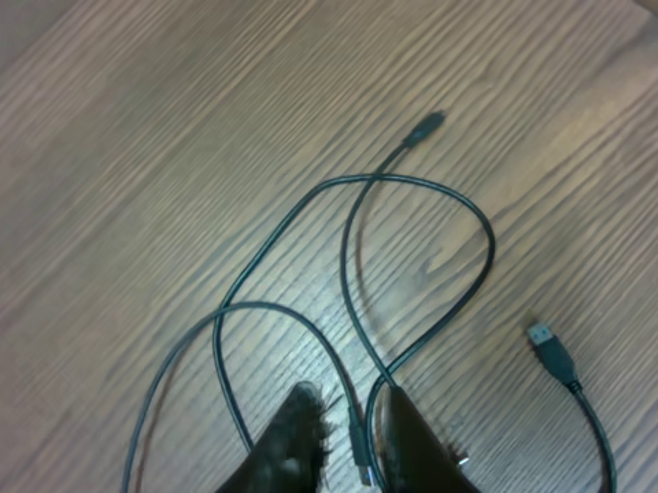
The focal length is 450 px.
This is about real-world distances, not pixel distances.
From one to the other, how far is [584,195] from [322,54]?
22.2cm

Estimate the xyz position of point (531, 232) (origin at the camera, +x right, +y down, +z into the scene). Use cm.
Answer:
(14.0, -1.0, 29.8)

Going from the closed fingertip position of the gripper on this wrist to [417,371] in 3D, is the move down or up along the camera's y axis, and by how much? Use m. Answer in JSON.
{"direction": "down", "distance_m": 0.050}

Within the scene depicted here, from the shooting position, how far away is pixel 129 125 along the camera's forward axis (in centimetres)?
36.7

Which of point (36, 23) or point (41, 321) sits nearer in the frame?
point (41, 321)

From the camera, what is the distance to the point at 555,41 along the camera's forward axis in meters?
0.319

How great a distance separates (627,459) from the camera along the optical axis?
26.3 cm

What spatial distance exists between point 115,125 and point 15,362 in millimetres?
195

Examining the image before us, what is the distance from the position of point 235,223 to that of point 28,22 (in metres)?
0.256

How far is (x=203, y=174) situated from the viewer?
13.67 inches

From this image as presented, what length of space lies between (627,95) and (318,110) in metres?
0.225

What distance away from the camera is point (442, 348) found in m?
0.294

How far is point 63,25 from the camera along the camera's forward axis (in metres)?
0.397

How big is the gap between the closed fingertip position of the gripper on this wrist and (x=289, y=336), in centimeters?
22.3

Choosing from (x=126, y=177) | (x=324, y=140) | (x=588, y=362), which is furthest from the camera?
(x=126, y=177)

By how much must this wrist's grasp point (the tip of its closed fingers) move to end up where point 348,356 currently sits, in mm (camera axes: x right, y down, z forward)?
(8, 41, 209)

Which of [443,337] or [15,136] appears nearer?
[443,337]

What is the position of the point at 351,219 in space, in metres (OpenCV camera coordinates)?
(0.017, -0.019, 0.321)

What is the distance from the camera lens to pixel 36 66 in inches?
15.49

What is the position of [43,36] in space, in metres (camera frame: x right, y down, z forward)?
(-0.246, -0.182, 0.398)

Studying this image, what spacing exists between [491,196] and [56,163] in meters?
0.341

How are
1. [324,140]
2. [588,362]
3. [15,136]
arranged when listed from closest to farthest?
[588,362]
[324,140]
[15,136]

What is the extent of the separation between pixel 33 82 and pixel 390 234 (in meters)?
0.329

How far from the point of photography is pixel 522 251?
29.6cm

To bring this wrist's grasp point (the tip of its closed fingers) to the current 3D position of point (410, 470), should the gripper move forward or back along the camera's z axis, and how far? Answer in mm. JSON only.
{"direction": "back", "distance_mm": 32}

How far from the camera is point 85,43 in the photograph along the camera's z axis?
0.389m

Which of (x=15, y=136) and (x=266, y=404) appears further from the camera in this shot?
(x=15, y=136)
